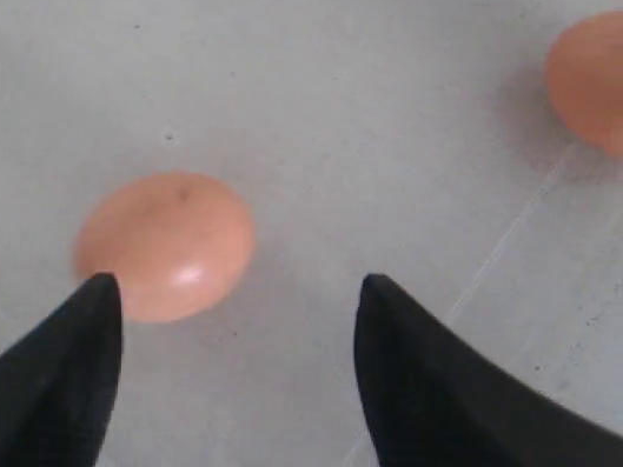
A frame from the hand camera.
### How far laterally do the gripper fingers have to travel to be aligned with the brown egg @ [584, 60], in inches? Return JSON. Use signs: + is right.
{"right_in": 4.1}

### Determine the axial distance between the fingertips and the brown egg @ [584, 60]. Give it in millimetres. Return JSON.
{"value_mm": 73}

